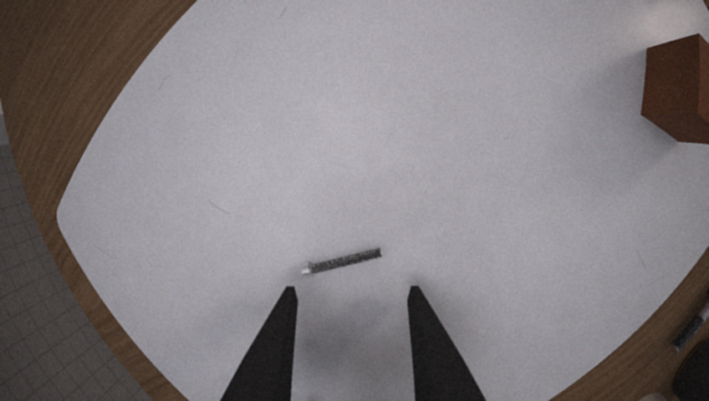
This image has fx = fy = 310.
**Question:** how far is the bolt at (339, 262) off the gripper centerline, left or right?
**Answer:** Left: 6 mm.

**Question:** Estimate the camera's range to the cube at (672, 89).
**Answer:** ~87 mm.

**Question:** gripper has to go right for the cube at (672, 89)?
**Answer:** Yes.

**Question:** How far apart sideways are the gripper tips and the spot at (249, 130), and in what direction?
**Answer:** Left: 47 mm.

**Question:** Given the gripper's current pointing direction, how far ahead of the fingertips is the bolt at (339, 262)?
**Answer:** ~11 mm.

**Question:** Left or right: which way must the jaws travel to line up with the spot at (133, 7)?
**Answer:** Left.

